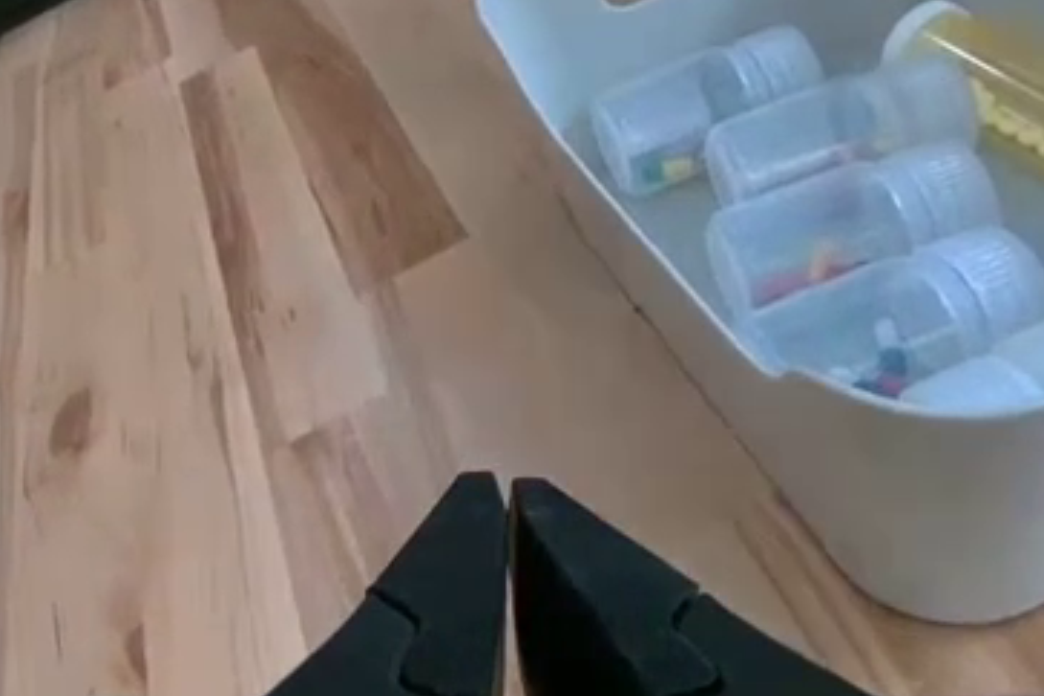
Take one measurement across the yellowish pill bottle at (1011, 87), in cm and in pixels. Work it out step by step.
Physical size ≈ 2.7 cm
Edges: (984, 132), (1037, 46)
Size in pixels = √((1037 - 984)² + (132 - 46)²) = 101 px
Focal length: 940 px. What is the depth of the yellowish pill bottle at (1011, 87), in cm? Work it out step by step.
Distance from the camera = focal length · physical size / size in pixels = 940 · 2.7 / 101 = 25.1 cm
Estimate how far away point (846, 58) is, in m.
0.297
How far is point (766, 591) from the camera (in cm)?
20.0
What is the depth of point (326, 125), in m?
0.402
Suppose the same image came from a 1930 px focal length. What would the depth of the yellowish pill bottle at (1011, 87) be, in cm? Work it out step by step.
Distance from the camera = focal length · physical size / size in pixels = 1930 · 2.7 / 101 = 51.6 cm
